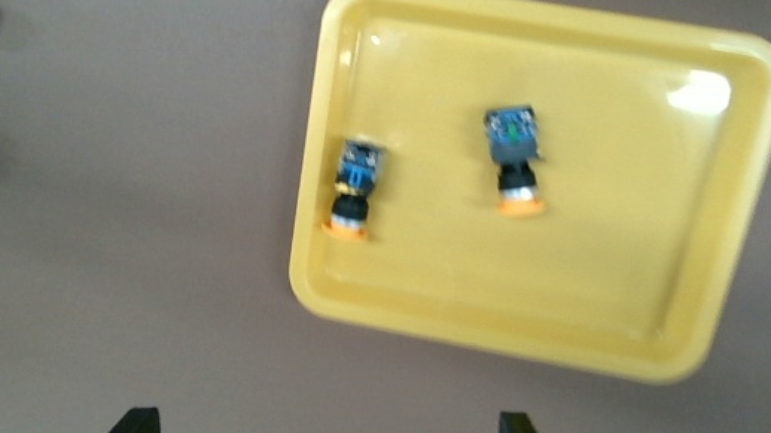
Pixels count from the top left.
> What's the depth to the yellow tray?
46.9 cm
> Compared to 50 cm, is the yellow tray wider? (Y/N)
N
